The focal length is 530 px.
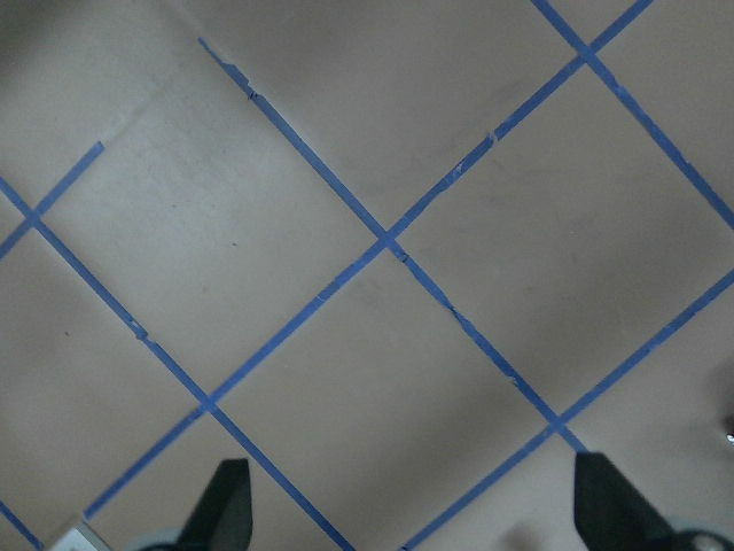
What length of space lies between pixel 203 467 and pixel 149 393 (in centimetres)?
9.3

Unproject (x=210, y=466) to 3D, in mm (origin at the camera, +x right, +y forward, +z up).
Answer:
(-160, 536, -192)

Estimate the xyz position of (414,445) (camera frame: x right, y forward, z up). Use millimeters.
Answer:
(44, 519, -166)

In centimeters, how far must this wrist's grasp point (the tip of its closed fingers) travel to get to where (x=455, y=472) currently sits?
39.0

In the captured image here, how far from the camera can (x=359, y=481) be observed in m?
0.53

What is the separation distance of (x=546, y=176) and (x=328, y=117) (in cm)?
20.4

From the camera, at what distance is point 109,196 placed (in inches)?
20.11

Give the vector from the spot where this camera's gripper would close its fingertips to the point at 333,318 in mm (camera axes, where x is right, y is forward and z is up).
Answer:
(-46, 350, 17)

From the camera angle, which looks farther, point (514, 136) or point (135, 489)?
point (135, 489)

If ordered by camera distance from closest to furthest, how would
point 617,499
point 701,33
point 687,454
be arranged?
point 617,499, point 701,33, point 687,454

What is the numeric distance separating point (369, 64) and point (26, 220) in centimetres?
36.3

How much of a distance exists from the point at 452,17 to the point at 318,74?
12.8cm

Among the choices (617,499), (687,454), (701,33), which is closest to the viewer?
(617,499)

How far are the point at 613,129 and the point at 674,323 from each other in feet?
0.61

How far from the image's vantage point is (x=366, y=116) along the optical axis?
485mm

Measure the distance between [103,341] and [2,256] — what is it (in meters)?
0.13

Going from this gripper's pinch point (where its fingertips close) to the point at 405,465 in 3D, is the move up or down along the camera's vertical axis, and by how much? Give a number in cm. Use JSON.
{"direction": "down", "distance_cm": 12.8}

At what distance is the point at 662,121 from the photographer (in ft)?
1.53

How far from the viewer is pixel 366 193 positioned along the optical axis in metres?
0.49

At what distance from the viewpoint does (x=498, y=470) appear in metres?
0.52

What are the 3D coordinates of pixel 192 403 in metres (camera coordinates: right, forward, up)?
(-0.176, 0.530, -0.127)

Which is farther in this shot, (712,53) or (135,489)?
(135,489)

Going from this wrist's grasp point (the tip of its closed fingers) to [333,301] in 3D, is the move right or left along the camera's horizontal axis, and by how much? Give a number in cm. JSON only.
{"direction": "left", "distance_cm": 4.6}

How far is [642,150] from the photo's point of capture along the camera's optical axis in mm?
473

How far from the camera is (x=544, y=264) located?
49.0 centimetres

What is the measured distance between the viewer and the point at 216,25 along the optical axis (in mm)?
485
